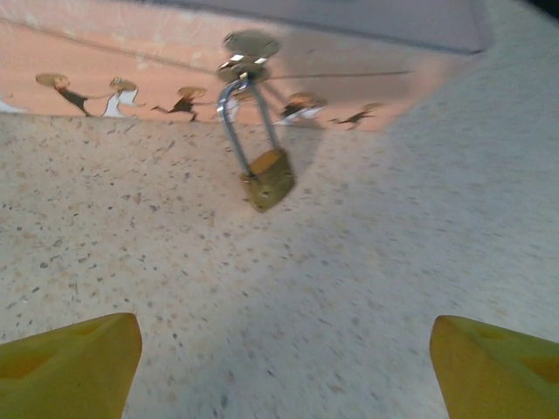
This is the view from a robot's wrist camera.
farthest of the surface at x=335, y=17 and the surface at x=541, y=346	the surface at x=335, y=17
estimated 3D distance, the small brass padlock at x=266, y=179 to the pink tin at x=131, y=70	3.2 inches
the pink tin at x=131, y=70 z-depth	5.7 inches
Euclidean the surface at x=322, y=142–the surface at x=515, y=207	6.7 inches
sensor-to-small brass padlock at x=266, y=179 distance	7.2 inches
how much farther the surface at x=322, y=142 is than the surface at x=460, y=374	5.7 inches
